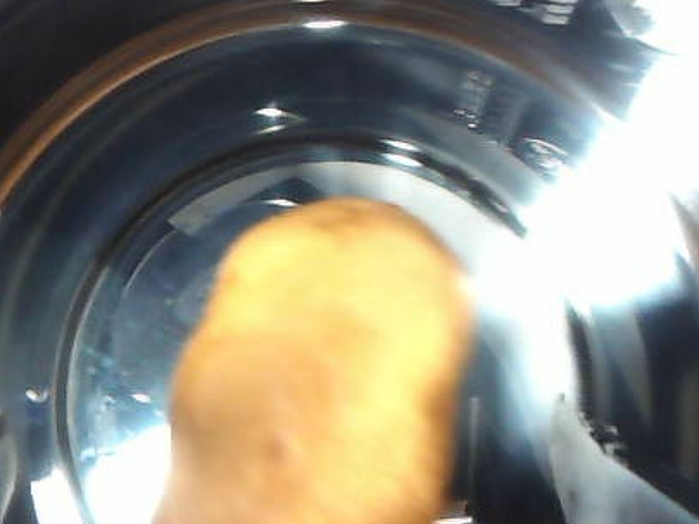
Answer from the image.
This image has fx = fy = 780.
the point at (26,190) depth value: 7.3 inches
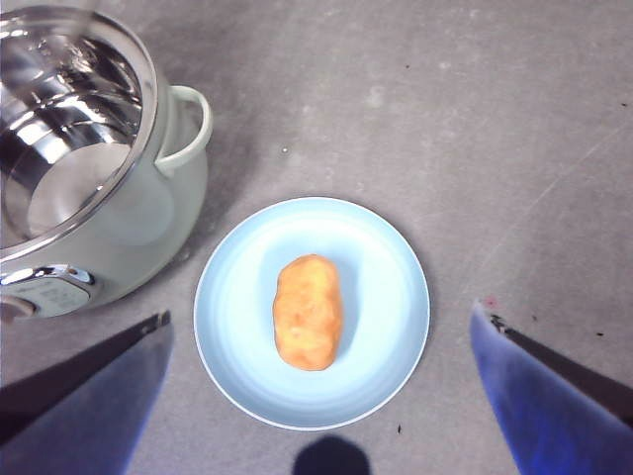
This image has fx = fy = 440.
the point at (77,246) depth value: 12.4 inches
